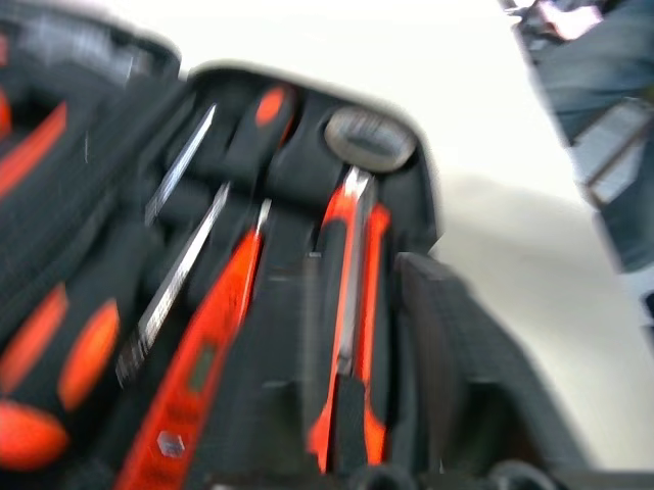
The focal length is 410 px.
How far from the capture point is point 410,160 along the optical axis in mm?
203

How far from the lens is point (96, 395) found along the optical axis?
101mm

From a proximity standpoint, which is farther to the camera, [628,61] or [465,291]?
[628,61]

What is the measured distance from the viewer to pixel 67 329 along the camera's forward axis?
103 millimetres

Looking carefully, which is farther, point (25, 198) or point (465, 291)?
point (25, 198)

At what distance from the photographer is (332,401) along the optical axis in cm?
10.2

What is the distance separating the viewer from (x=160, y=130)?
15.9cm

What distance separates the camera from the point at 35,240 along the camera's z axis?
0.366ft

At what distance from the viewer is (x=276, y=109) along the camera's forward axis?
7.68 inches

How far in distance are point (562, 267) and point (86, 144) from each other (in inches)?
9.19

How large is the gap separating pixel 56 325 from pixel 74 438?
1.11 inches

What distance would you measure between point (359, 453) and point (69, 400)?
7.1 centimetres

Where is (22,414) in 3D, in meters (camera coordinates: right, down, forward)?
(-0.069, 0.038, 0.091)

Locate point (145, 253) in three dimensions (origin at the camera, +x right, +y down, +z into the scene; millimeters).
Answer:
(-57, 2, 127)

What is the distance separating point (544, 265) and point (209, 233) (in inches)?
6.94

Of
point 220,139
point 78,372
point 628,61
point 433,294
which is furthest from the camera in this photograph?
point 628,61

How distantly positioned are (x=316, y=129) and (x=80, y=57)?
0.106 m

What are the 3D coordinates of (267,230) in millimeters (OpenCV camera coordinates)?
(-21, -6, 145)

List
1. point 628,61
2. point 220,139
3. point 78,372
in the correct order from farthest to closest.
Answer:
point 628,61
point 220,139
point 78,372

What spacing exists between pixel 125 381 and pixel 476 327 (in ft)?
0.300

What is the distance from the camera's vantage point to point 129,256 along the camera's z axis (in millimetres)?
123

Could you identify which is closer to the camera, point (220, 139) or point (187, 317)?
point (187, 317)

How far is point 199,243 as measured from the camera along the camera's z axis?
0.138 metres
